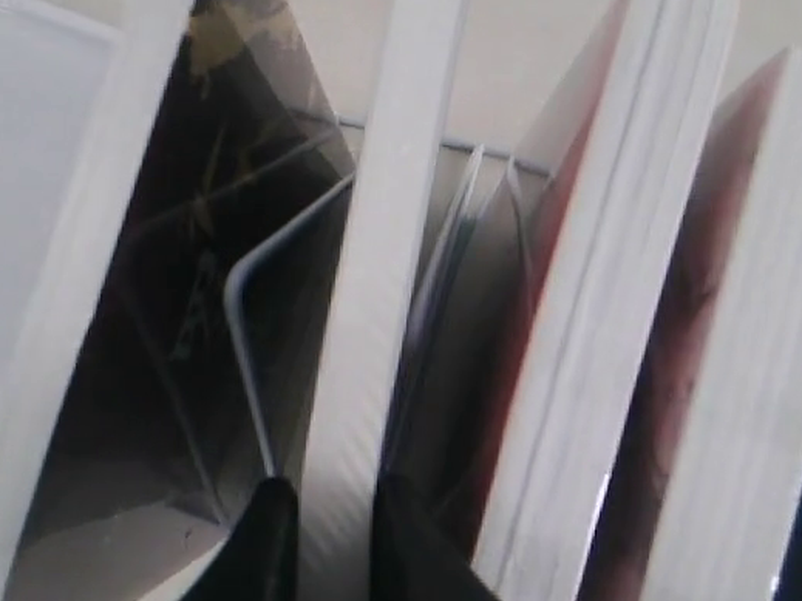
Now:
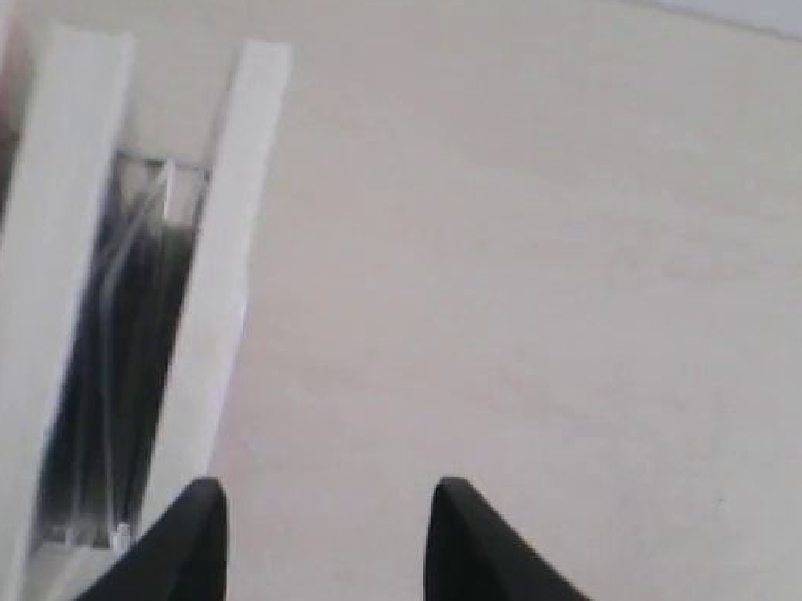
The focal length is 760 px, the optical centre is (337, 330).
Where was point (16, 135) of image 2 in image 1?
[712, 192]
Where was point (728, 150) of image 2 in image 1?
out of view
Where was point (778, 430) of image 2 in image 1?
out of view
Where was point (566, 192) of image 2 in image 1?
out of view
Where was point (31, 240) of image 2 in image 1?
[753, 353]
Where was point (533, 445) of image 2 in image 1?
out of view
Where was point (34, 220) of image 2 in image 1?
[759, 325]
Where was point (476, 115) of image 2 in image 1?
out of view
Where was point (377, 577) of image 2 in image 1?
out of view
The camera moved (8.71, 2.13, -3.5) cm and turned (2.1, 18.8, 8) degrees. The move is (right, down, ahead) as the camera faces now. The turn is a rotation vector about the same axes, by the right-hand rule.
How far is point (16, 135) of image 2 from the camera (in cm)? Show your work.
Same point in image 1: (712, 192)
Lens distortion: small
With the camera's turn undone = (712, 192) rotated by (-2.1, -18.8, -8) degrees = (418, 203)
Disparity in x = 418 - 16 = 402 px
Pixels from centre = 418 - 337 = 81 px
Depth = (focal length * move right - pixels from centre * move ahead) / disparity = (760 * 8.71 - 81 * (-3.5)) / 402 = (6619.6 - (-283.5)) / 402 = 6903.1 / 402 = 17.2 cm
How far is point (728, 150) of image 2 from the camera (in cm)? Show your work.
Same point in image 1: out of view, so can't triangulate
Depth ≈ 45.4 cm
